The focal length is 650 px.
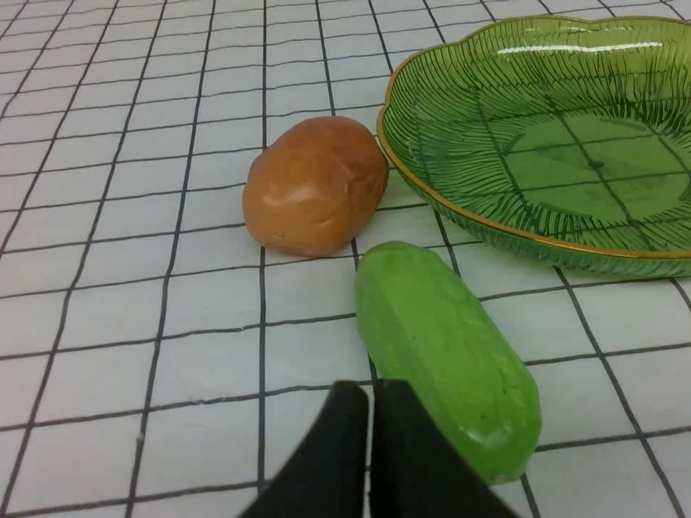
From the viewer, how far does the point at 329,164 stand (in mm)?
310

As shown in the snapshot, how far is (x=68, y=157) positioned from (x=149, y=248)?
0.125 m

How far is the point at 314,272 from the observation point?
32.7cm

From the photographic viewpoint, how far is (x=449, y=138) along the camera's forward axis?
40.5cm

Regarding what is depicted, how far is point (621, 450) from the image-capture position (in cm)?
24.0

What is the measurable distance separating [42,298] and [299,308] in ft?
0.432

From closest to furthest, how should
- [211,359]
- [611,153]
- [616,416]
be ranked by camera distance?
[616,416], [211,359], [611,153]

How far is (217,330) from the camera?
0.993 feet

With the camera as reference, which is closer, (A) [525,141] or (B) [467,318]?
(B) [467,318]

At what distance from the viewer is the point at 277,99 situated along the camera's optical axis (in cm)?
46.9

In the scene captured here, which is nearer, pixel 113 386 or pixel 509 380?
pixel 509 380

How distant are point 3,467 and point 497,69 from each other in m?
0.356

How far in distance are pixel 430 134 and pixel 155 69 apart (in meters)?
0.247

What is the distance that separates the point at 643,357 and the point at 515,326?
0.053 metres

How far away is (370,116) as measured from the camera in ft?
1.445

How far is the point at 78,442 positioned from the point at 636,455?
216mm

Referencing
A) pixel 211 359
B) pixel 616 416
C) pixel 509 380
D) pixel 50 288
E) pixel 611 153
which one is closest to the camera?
pixel 509 380

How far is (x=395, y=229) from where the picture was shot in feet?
1.138

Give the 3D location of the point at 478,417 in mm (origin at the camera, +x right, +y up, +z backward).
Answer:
(42, -50, -205)

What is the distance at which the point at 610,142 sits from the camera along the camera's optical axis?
1.282ft

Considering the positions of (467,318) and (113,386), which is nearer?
(467,318)

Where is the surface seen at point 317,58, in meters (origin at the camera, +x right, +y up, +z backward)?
(-0.022, 0.158, -0.515)

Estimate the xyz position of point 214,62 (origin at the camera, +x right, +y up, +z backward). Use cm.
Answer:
(-10.4, 15.7, -52.3)
